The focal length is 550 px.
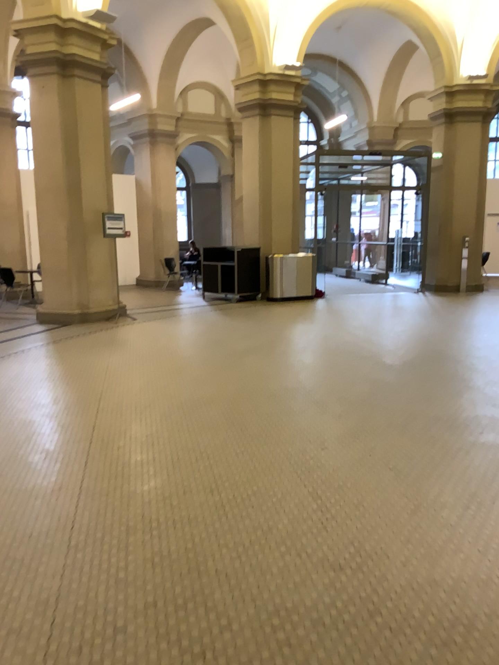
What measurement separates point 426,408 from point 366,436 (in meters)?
0.86

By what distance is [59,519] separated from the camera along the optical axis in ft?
9.53

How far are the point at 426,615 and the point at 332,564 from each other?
47 centimetres

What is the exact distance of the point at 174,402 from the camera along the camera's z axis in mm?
4793

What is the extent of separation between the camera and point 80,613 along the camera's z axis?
219 cm

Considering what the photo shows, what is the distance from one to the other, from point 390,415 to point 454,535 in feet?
5.68

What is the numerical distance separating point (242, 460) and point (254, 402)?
1193mm

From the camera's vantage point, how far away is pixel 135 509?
9.84 ft

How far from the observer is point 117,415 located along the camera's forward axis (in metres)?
4.47

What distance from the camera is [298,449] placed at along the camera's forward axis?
3.78 meters

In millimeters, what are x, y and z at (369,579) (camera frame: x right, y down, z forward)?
(513, 1077, 2381)

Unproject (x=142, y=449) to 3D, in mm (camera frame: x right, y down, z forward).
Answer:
(-747, 825, 3818)

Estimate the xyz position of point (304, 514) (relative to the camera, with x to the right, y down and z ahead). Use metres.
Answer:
(0.28, 0.98, 2.92)

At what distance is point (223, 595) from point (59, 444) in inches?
81.2

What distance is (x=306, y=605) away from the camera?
87.1 inches

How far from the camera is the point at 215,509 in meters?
2.98

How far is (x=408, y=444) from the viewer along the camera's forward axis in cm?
385
